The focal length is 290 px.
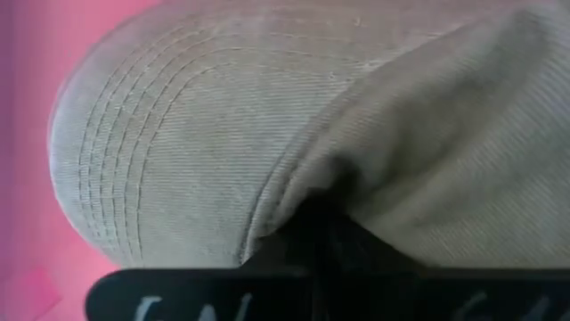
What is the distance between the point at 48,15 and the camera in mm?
124

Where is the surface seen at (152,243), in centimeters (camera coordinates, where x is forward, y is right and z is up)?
(10.1, -4.8, -2.8)

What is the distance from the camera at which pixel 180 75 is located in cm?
8.4

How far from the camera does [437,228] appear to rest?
0.085 metres

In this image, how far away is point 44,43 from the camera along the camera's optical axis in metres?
0.128

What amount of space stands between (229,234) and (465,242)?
70 mm

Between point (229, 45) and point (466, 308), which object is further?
point (229, 45)

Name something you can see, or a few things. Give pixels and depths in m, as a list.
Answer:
- stitched brim (134,169): 0.093 m

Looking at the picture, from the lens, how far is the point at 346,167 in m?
0.082

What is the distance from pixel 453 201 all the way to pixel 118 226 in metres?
0.109

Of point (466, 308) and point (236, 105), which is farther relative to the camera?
point (236, 105)

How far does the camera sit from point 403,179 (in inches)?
3.35

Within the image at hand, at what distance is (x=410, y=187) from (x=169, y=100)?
76 mm

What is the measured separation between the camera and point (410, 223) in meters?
0.086

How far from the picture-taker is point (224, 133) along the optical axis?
8.3 centimetres

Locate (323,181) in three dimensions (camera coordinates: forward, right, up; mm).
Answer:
(84, 11, -5)
